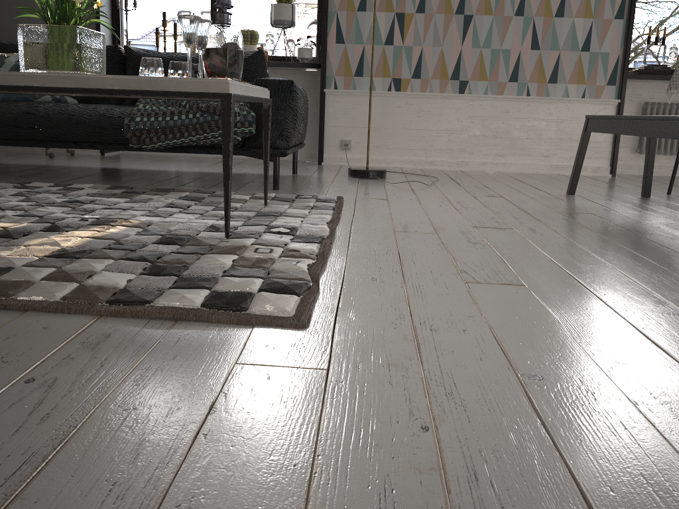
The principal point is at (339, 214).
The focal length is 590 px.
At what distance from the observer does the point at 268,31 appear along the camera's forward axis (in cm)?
3458

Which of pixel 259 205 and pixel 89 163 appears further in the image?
pixel 89 163

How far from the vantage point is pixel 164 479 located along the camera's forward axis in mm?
672

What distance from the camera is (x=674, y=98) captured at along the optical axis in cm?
480

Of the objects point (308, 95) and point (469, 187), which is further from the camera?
point (308, 95)

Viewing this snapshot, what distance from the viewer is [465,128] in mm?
4640

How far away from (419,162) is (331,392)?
3.91 meters

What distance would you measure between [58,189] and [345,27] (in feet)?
8.66

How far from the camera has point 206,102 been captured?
3228 millimetres

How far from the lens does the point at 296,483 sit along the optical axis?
68cm

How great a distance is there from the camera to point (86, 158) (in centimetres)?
446

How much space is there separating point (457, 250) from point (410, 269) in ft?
1.03

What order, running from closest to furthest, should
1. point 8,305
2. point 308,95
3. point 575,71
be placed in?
point 8,305, point 575,71, point 308,95

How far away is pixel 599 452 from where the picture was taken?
2.50 feet

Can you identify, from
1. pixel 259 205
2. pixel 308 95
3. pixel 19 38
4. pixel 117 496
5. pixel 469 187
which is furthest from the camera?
pixel 308 95

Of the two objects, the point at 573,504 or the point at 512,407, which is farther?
the point at 512,407

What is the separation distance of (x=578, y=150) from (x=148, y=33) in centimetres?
3569

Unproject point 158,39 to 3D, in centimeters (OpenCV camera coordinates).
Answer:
(-147, -143, 478)

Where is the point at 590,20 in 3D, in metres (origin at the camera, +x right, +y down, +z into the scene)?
(1.91, -1.48, 4.46)

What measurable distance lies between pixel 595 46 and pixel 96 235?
4054 millimetres

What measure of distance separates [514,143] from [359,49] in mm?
1429

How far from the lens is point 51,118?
3088 millimetres

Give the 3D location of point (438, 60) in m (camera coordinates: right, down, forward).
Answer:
(0.77, -1.20, 4.56)
